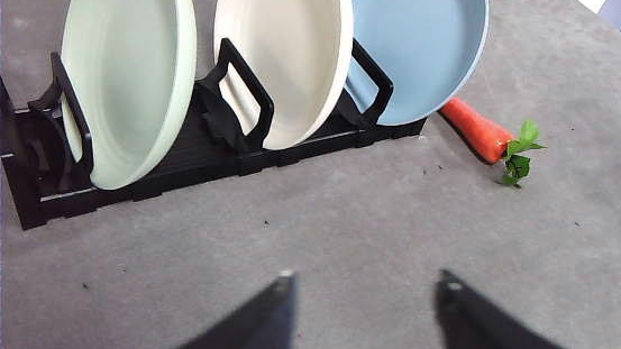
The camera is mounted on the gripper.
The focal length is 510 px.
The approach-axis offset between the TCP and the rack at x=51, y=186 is 25.7 centimetres.
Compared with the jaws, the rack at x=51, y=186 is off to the left.
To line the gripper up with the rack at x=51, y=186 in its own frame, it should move 24.5 centimetres to the left and 6.9 centimetres down.
